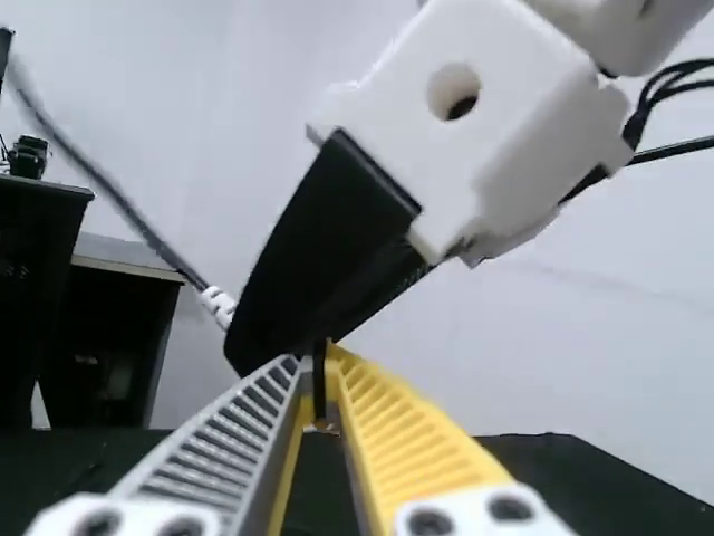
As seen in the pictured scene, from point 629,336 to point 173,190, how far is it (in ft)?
4.279

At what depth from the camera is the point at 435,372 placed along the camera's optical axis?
103.7 centimetres

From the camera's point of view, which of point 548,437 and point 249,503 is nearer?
point 249,503

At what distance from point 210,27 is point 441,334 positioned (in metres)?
1.134

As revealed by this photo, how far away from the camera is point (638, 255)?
29.03 inches

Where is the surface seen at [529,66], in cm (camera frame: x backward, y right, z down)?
(-12.2, 4.4, -4.7)

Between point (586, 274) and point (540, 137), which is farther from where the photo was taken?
point (586, 274)

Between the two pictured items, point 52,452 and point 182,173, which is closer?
point 52,452

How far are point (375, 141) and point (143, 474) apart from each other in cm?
9.4

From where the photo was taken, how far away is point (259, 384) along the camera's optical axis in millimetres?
112

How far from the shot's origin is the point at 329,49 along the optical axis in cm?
145.8

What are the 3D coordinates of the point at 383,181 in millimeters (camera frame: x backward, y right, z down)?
(-132, 10, -21)

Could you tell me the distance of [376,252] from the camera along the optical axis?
0.454 feet

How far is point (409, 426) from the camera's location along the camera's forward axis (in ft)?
0.317

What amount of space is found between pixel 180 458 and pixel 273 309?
2.93 inches

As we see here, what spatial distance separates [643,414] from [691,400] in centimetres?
6.4

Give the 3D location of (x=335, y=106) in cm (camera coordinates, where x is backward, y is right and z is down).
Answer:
(-13.9, -0.3, -4.3)

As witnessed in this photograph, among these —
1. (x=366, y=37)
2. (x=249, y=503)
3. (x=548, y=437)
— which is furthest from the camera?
(x=366, y=37)

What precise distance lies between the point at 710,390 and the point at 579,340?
186 mm

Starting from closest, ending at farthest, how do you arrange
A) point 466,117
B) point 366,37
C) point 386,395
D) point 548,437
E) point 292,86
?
point 386,395, point 466,117, point 548,437, point 366,37, point 292,86

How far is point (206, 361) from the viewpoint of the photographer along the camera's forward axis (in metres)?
1.907

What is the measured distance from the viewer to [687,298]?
669 millimetres

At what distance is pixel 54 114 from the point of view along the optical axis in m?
1.371
